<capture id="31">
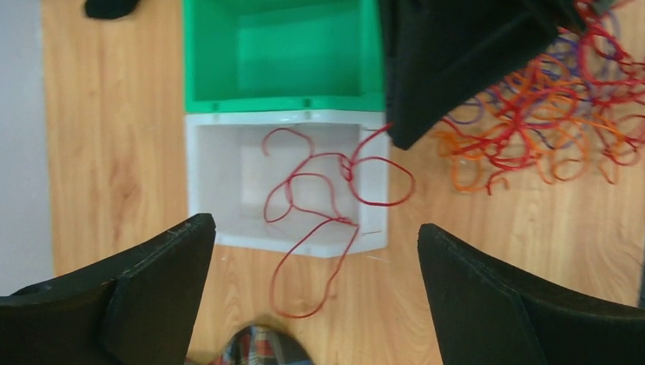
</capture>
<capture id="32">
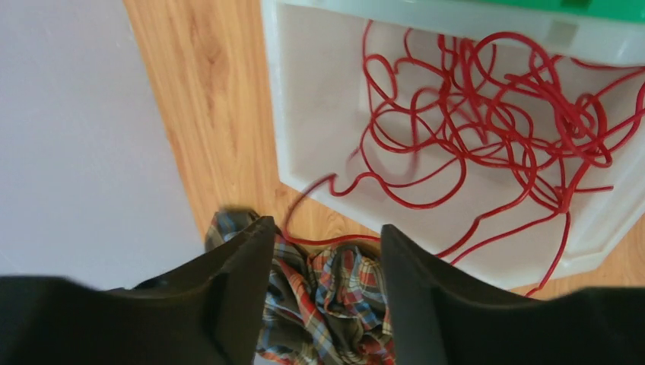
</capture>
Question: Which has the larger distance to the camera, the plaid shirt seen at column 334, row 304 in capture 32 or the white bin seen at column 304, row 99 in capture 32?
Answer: the plaid shirt

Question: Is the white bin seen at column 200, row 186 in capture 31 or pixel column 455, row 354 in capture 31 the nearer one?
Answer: pixel column 455, row 354 in capture 31

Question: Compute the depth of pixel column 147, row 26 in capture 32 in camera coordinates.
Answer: 373 mm

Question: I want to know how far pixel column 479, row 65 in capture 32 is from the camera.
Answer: 171 mm

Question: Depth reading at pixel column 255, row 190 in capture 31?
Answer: 413 mm

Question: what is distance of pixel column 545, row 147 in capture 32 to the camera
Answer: 165 mm

